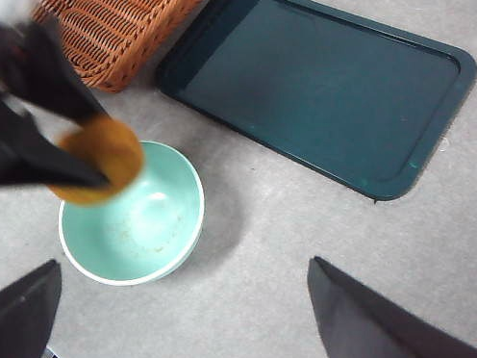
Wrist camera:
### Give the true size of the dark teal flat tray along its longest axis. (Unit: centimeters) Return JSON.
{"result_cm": 27.1}

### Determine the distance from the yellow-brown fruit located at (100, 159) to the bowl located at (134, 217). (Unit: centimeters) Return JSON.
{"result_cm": 14.2}

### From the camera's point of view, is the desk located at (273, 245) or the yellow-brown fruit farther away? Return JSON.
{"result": "desk"}

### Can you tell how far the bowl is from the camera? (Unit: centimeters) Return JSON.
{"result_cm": 40.0}

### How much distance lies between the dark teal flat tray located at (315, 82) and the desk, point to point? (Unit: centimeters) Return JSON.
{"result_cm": 16.3}

